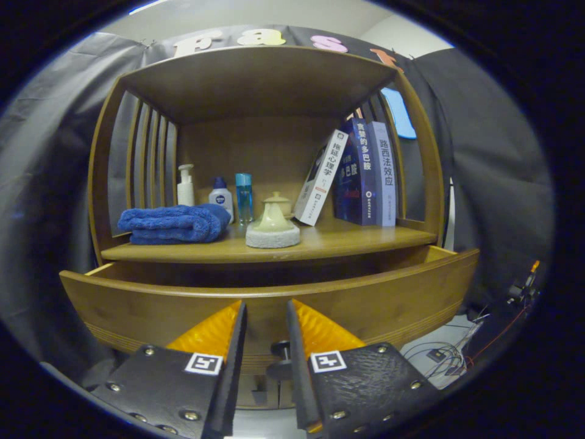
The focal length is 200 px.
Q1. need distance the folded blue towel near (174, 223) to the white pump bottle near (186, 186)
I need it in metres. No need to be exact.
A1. About 0.26 metres

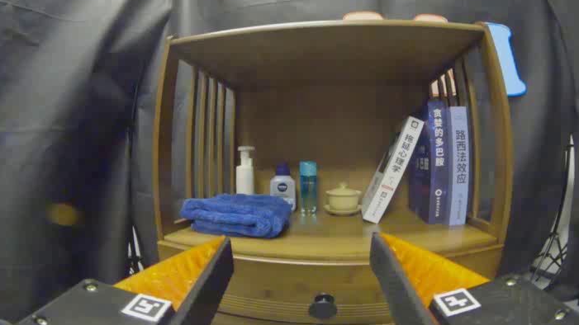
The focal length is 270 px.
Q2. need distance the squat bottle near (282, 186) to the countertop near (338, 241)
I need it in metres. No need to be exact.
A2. About 0.27 metres

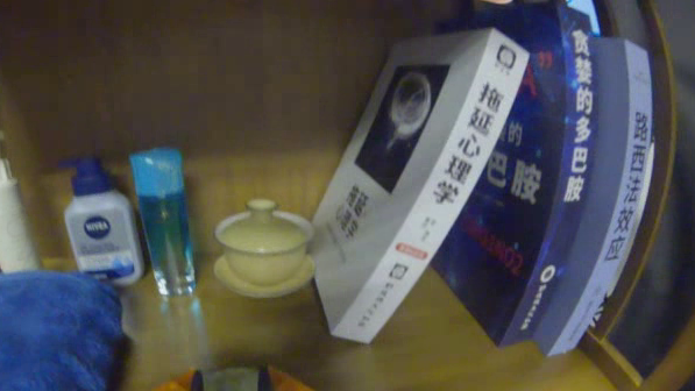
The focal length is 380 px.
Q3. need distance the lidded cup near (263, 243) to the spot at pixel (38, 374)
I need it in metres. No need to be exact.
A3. About 0.19 metres

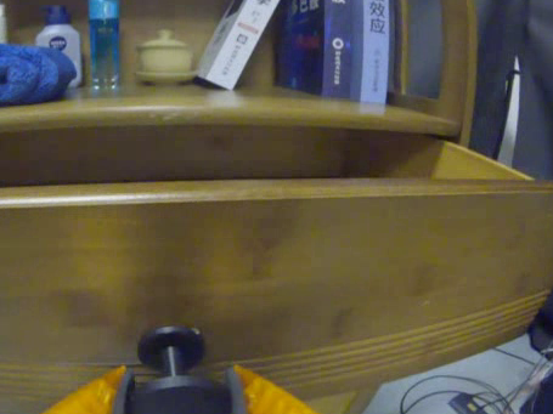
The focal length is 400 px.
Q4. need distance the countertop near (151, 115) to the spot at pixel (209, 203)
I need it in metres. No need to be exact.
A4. About 0.15 metres

